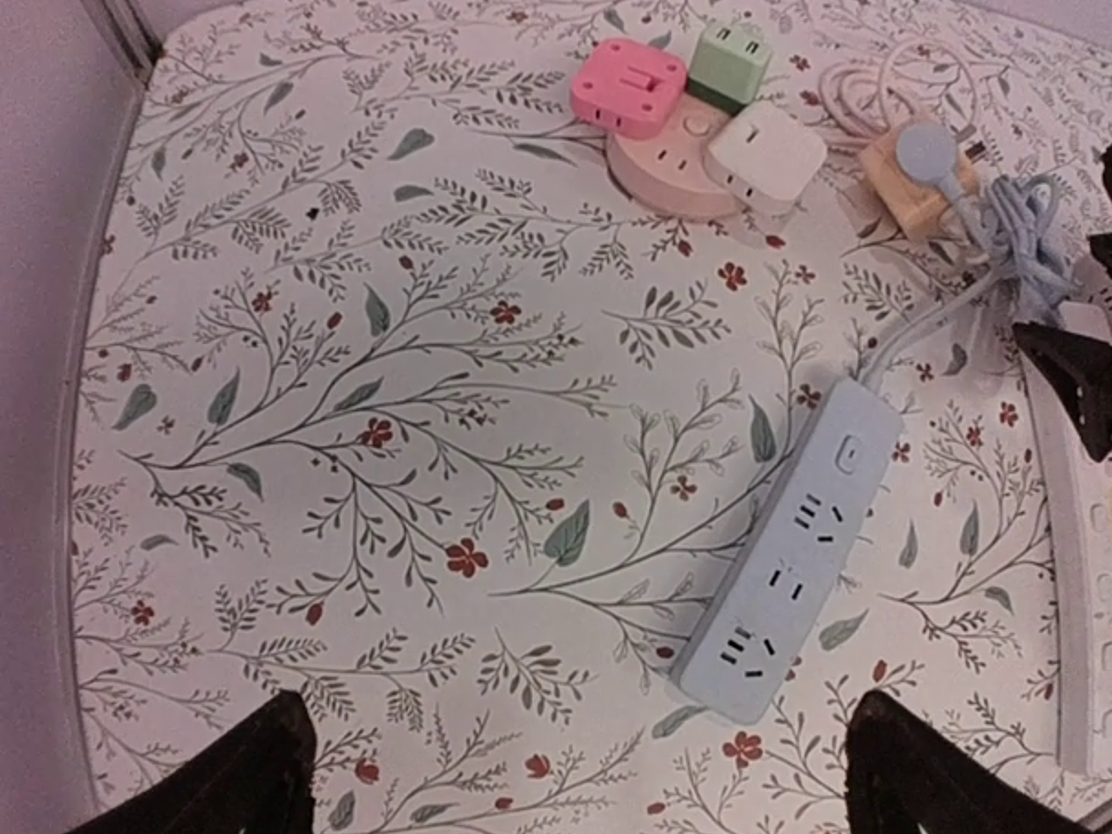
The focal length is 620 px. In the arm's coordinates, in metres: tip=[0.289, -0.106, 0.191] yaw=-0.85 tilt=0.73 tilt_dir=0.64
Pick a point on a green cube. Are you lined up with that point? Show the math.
Green cube: at (728, 61)
Spot straight below the gripper: (551, 652)
Gap right in the picture ≈ 0.090 m
Gap up in the picture ≈ 0.303 m
Picture right, in the arm's axes = (cos(yaw), sin(yaw)) = (cos(-0.85), sin(-0.85)) = (0.660, -0.751)
Picture up, in the arm's axes = (-sin(yaw), cos(yaw)) = (0.751, 0.660)
Move = gap right · picture right + gap up · picture up = 0.090 · (0.660, -0.751) + 0.303 · (0.751, 0.660) = (0.287, 0.132) m
New position = tip + move = (0.289, -0.106) + (0.287, 0.132) = (0.576, 0.026) m
Distance to move = √(0.287² + 0.132²) = 0.316 m
Lined up (within 0.02 m)? 0.316 ≥ 0.02, so no
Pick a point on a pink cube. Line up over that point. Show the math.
Pink cube: at (628, 88)
Spot straight below the gripper: (551, 652)
Gap right in the picture ≈ 0.036 m
Gap up in the picture ≈ 0.294 m
Picture right, in the arm's axes = (cos(yaw), sin(yaw)) = (cos(-0.85), sin(-0.85)) = (0.660, -0.751)
Picture up, in the arm's axes = (-sin(yaw), cos(yaw)) = (0.751, 0.660)
Move = gap right · picture right + gap up · picture up = 0.036 · (0.660, -0.751) + 0.294 · (0.751, 0.660) = (0.245, 0.167) m
New position = tip + move = (0.289, -0.106) + (0.245, 0.167) = (0.534, 0.061) m
Distance to move = √(0.245² + 0.167²) = 0.297 m
Already lined up (within 0.02 m)? 0.297 ≥ 0.02, so no
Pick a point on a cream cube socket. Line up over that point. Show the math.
Cream cube socket: at (765, 156)
Spot straight below the gripper: (551, 652)
Gap right in the picture ≈ 0.110 m
Gap up in the picture ≈ 0.251 m
Picture right, in the arm's axes = (cos(yaw), sin(yaw)) = (cos(-0.85), sin(-0.85)) = (0.660, -0.751)
Picture up, in the arm's axes = (-sin(yaw), cos(yaw)) = (0.751, 0.660)
Move = gap right · picture right + gap up · picture up = 0.110 · (0.660, -0.751) + 0.251 · (0.751, 0.660) = (0.261, 0.083) m
New position = tip + move = (0.289, -0.106) + (0.261, 0.083) = (0.550, -0.023) m
Distance to move = √(0.261² + 0.083²) = 0.274 m
Already lined up (within 0.02 m)? 0.274 ≥ 0.02, so no
